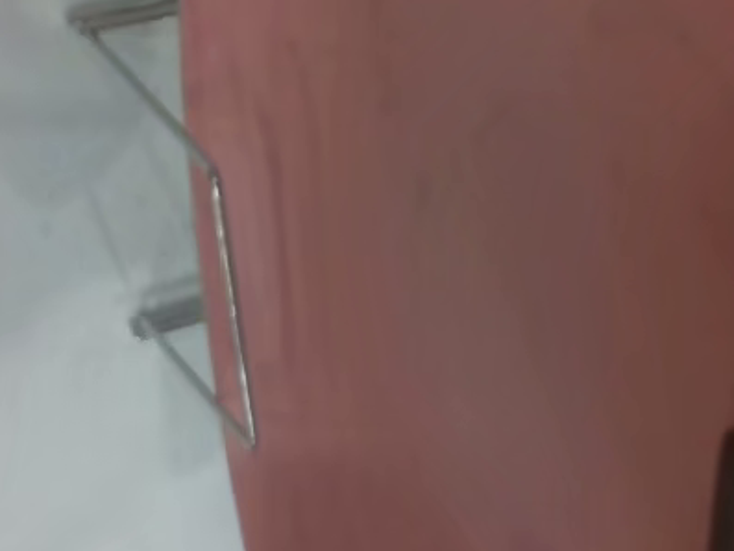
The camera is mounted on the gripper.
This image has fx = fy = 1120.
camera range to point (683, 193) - 14.8 cm
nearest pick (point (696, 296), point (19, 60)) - Point (696, 296)
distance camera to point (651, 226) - 15.5 cm
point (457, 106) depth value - 19.4 cm
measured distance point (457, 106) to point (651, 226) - 5.1 cm
